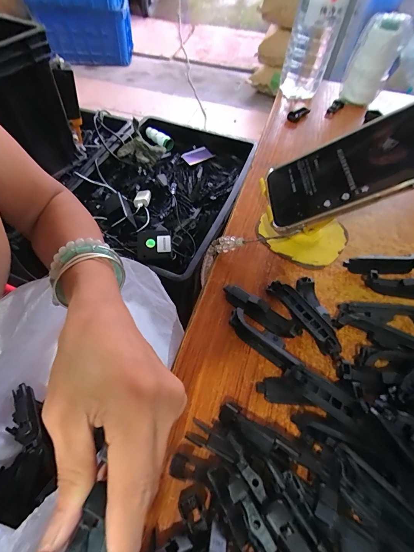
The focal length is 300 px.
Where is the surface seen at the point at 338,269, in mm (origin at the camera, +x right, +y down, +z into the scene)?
(134, -7, 313)

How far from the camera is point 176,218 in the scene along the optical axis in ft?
2.65

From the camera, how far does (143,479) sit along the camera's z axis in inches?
4.86

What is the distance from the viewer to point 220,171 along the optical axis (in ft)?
3.09

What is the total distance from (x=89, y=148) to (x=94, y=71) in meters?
1.40

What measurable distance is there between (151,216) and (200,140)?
0.36 m

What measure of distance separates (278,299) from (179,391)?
155 mm

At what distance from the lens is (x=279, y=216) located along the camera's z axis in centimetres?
27.9

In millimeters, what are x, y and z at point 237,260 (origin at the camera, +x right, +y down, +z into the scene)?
(31, -16, 313)

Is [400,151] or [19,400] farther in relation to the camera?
[19,400]

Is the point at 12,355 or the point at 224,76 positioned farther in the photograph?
the point at 224,76

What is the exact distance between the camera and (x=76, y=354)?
148 mm

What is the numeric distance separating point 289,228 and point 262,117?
1.62 m

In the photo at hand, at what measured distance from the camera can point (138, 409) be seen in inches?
4.98

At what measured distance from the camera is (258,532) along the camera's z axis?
0.562ft

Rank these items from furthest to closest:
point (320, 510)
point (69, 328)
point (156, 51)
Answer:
point (156, 51) → point (320, 510) → point (69, 328)

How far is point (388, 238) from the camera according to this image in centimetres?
34.5

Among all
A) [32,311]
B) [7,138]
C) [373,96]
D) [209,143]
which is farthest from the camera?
[209,143]

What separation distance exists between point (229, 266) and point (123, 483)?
215 mm

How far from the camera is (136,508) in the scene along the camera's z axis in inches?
4.72

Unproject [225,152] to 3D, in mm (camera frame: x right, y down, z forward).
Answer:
(59, -412, 992)

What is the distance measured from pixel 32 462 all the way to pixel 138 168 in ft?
2.56

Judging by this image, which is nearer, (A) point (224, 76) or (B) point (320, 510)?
(B) point (320, 510)
